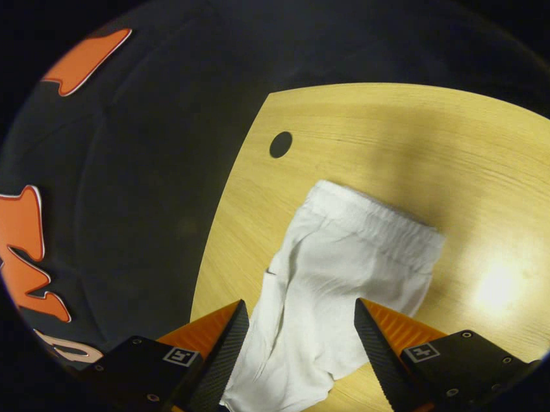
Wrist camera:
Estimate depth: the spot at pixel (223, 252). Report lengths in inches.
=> 17.0 in
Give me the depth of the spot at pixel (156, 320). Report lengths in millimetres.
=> 457 mm
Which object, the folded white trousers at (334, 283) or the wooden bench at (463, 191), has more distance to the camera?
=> the folded white trousers
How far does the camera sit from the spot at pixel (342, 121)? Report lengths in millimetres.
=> 287 mm
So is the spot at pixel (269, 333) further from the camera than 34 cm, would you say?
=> no
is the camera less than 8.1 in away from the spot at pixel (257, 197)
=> no
